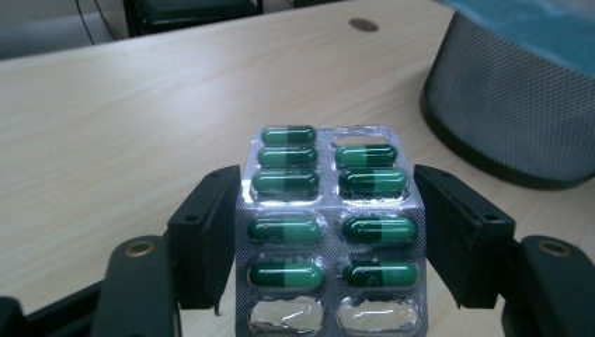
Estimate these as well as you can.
Query: For my depth test, please say which of point (181, 198) and point (445, 117) is the farther object.
A) point (181, 198)
B) point (445, 117)
Result: B) point (445, 117)
Query: Point (442, 162) vs point (251, 291): is the first one farther from the camera?
A) Yes
B) No
Result: A) Yes
Query: Depth to point (97, 138), please.
A) 0.11 m
B) 0.05 m
C) 0.25 m
Result: C) 0.25 m
Query: how far apart point (445, 117) and point (442, 162)
A) 0.03 m
B) 0.02 m
C) 0.08 m
D) 0.05 m
Result: D) 0.05 m
Query: Under 0.04 m from the camera, point (257, 285)?
A) Yes
B) No
Result: B) No
Query: the depth at point (3, 125)?
A) 0.24 m
B) 0.14 m
C) 0.04 m
D) 0.08 m
Result: A) 0.24 m
Query: Give me the direct distance from point (97, 138) to point (251, 291).
A) 0.12 m
B) 0.85 m
C) 0.45 m
D) 0.23 m
Result: D) 0.23 m
Query: How far apart, point to point, are point (257, 285) and point (3, 125)?
A) 0.14 m
B) 0.09 m
C) 0.20 m
D) 0.29 m
Result: D) 0.29 m
